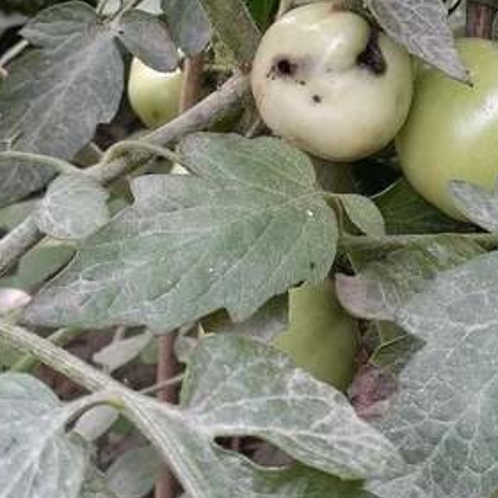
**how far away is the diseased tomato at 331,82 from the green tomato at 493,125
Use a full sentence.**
The straight-line distance between the green tomato at 493,125 and the diseased tomato at 331,82 is 0.056 m.

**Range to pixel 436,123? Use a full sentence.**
Relative to the camera, pixel 436,123 sits at a depth of 0.574 m.

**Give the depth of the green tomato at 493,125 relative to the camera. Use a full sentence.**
The image puts the green tomato at 493,125 at a depth of 0.563 m.

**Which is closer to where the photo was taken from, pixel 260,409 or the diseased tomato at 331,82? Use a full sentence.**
When pixel 260,409 and the diseased tomato at 331,82 are compared by distance to the camera, the closer is pixel 260,409.

